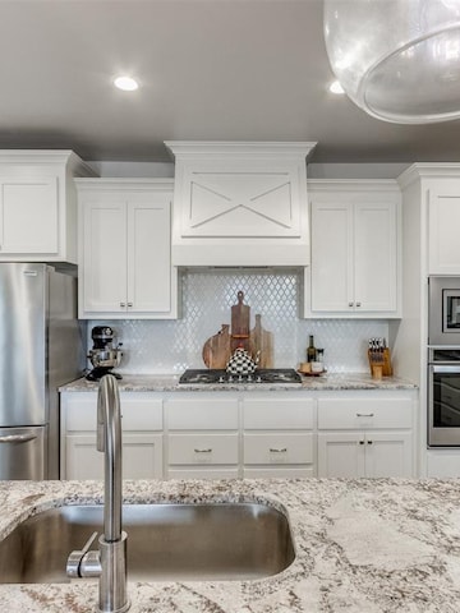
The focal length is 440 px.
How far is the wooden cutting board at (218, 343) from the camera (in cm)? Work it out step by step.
Edges: (223, 323), (222, 369)
Actual size ≈ 34.7 cm
Size in pixels = √((223 − 222)² + (369 − 323)²) = 46 px
Distance = focal length × actual size / size in pixels = 440 × 34.7 / 46 = 331.9 cm
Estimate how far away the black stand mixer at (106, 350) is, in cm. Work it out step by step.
Edges: (103, 325), (98, 380)
Actual size ≈ 39.0 cm
Size in pixels = √((103 − 98)² + (380 − 325)²) = 55 px
Distance = focal length × actual size / size in pixels = 440 × 39.0 / 55 = 312.0 cm
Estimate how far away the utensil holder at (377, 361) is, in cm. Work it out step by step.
Edges: (383, 348), (383, 378)
Actual size ≈ 22.1 cm
Size in pixels = 378 − 348 = 30 px
Distance = focal length × actual size / size in pixels = 440 × 22.1 / 30 = 324.1 cm
